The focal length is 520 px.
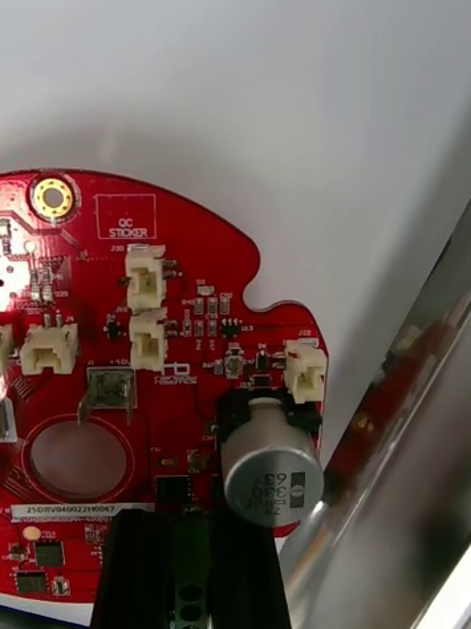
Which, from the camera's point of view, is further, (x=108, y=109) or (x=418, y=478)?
(x=418, y=478)

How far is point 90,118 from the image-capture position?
8.7cm

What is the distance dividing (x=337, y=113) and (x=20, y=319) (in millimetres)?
66

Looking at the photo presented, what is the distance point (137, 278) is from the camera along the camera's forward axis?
80 mm

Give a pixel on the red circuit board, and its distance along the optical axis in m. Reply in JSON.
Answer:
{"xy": [90, 400], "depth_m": 0.093}

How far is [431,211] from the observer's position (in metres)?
0.10

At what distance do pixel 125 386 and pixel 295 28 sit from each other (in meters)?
0.07

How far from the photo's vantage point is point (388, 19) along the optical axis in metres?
0.09

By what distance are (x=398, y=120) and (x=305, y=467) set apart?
63 mm

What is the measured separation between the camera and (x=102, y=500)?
0.10 metres

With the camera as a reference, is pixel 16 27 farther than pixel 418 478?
No

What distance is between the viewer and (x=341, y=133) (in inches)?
3.71

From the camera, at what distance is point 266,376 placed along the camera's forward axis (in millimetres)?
96

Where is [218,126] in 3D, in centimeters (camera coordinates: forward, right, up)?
(9.1, -0.3, 3.3)

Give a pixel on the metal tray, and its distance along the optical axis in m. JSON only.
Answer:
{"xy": [462, 304], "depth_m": 0.106}

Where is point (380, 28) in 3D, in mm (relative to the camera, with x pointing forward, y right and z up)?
(89, 25, 50)

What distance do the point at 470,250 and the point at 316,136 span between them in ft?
0.12

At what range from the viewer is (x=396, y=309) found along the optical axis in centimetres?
10.9
